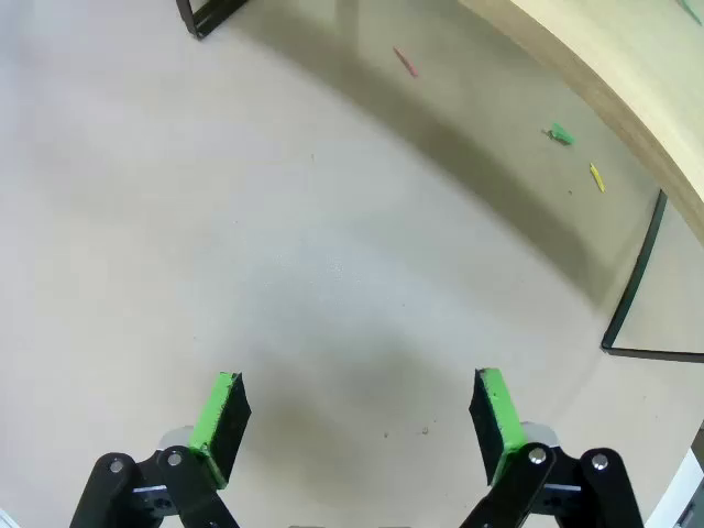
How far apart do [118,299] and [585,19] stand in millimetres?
289

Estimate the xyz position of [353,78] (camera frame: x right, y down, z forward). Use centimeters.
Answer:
(0.1, -13.9, 26.2)

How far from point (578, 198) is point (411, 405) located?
205 mm

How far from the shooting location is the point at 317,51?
26.1 cm

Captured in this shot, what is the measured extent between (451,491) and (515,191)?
220mm

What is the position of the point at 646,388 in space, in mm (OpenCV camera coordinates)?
(261, 104, 273)

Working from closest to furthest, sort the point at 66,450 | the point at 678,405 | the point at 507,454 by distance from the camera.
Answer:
1. the point at 507,454
2. the point at 66,450
3. the point at 678,405

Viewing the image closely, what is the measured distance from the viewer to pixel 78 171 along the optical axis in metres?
0.231

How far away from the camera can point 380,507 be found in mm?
238

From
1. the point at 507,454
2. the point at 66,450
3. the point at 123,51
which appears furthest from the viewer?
the point at 123,51

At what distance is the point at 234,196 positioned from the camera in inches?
9.61

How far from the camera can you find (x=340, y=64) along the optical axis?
0.262m

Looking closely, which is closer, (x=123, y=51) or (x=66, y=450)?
(x=66, y=450)

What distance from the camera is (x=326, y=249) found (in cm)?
24.8

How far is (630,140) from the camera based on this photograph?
11.8cm

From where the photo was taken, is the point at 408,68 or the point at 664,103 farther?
the point at 408,68

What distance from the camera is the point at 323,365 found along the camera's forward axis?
0.794 ft

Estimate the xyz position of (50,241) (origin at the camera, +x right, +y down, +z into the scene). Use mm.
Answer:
(-214, -22, 224)

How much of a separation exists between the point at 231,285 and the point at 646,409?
0.360 meters

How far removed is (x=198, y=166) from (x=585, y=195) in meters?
0.293

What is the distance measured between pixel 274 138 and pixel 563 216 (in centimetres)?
22.0

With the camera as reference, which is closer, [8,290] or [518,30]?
[518,30]

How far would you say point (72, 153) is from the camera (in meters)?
0.231
